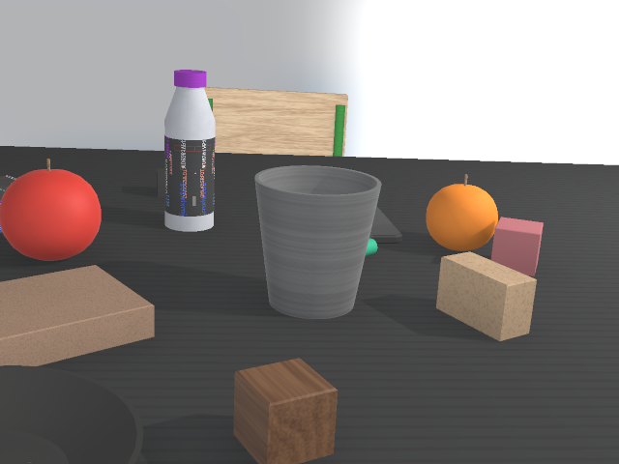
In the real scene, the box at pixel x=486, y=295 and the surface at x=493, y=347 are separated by 4 cm, point to point.
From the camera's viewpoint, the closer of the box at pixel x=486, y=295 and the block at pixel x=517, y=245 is the box.
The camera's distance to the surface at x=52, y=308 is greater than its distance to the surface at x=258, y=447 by 12 cm.
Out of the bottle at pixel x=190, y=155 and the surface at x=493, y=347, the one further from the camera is the bottle at pixel x=190, y=155.
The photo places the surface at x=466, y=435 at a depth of 43 cm.
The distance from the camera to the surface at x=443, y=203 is 72 cm.
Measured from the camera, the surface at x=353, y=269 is 57 cm away.
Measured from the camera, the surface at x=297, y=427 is 39 cm away.
